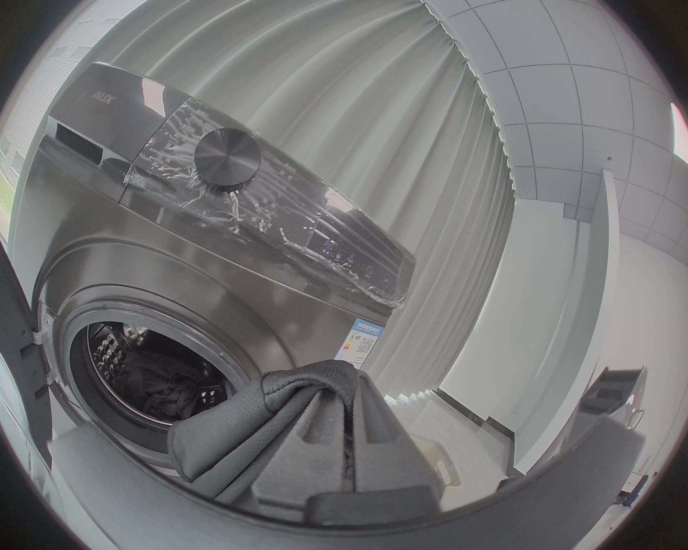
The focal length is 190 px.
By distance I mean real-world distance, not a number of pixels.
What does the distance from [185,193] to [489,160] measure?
1987 mm

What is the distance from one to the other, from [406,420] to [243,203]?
1.668m

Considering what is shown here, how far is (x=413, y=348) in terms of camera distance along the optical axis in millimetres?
1206

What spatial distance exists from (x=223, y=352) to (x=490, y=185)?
6.525 feet

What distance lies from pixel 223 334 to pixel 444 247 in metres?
1.201

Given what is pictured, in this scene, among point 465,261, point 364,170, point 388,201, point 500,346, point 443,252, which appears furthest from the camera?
point 500,346

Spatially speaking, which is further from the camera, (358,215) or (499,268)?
(499,268)

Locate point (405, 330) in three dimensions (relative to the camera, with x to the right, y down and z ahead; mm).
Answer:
(388, 351, 1108)

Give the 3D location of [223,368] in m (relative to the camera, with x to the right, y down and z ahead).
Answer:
(-0.145, 0.113, 0.186)

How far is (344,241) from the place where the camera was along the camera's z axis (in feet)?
0.704

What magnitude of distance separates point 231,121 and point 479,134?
5.746 feet

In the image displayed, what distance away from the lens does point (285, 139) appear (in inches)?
22.09

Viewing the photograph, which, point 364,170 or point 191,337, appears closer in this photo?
point 191,337

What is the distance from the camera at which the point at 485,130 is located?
1.080 meters

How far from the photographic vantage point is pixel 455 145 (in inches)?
34.66

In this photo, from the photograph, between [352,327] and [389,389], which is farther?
[389,389]

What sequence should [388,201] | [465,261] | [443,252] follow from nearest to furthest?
1. [388,201]
2. [443,252]
3. [465,261]

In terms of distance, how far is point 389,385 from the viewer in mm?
1222

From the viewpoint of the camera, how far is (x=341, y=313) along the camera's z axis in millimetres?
242

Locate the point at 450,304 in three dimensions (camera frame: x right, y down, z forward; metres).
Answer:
(0.841, 0.232, 1.336)

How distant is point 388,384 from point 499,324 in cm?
162.3

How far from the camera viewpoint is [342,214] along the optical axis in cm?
21.1

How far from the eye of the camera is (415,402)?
153.6cm
